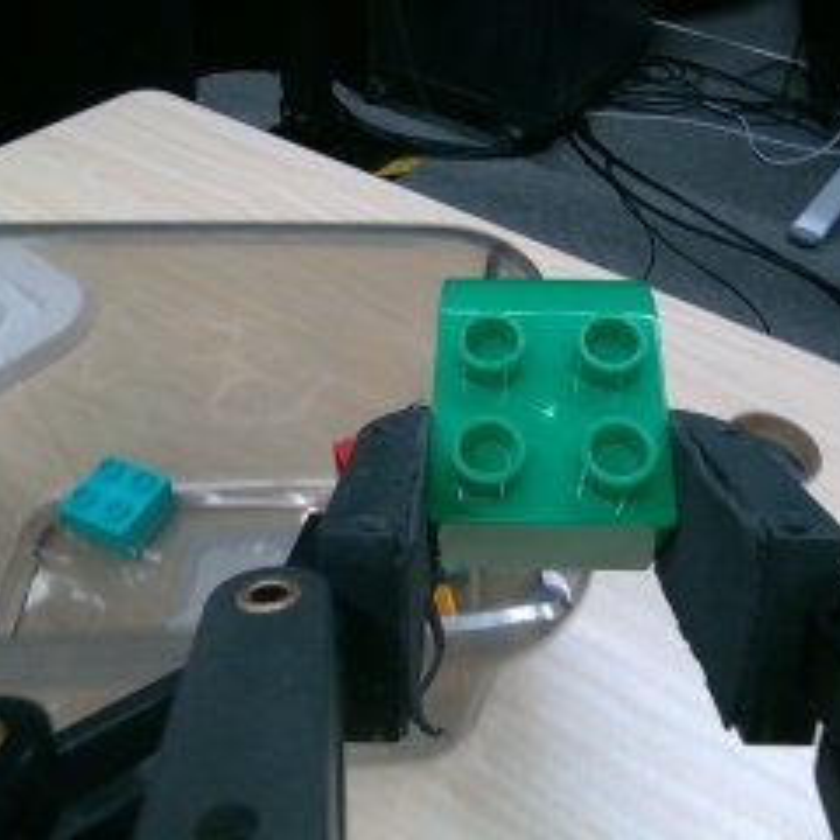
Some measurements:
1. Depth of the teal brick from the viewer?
31.1 centimeters
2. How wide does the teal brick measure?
3.8 centimeters
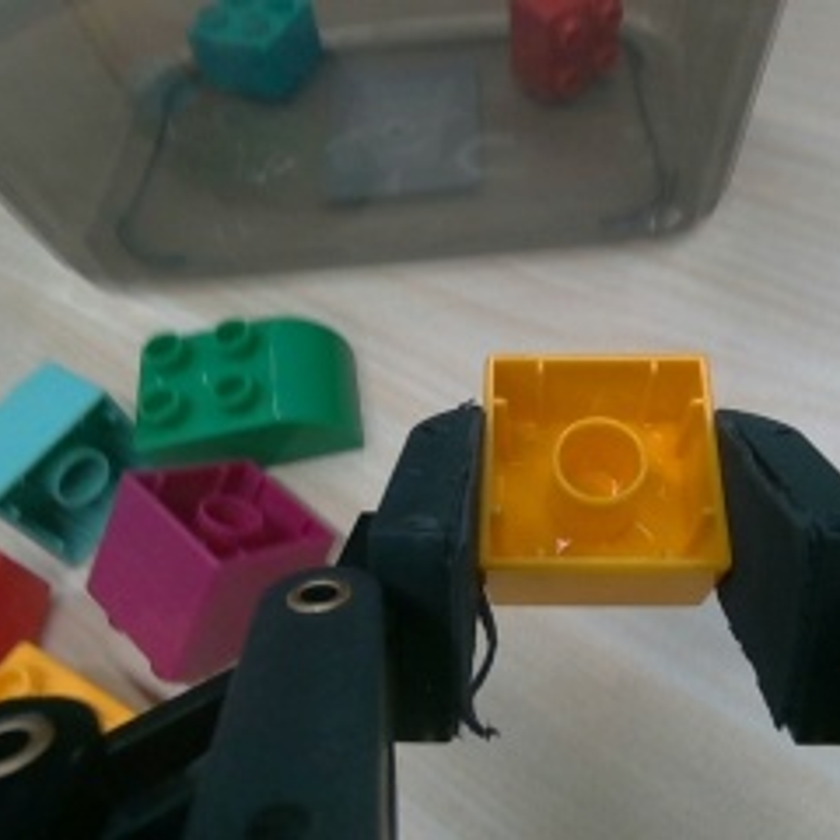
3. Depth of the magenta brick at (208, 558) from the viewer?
13.9 centimeters
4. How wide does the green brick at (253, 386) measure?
3.3 centimeters
